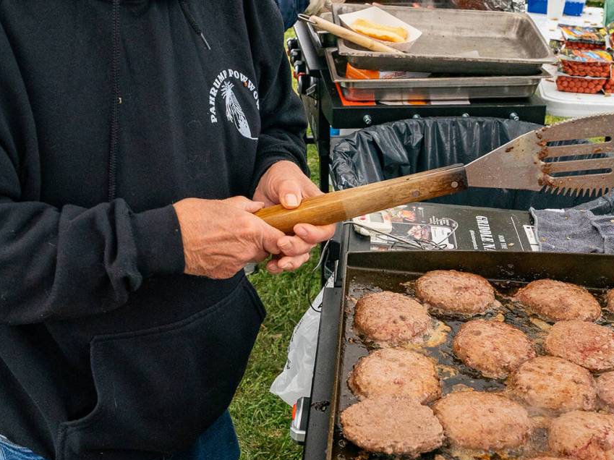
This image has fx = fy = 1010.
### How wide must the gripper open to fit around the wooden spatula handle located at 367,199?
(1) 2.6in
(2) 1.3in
2

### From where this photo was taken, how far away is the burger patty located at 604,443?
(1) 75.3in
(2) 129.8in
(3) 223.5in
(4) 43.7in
4

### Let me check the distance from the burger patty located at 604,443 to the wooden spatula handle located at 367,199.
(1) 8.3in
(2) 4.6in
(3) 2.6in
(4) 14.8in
4

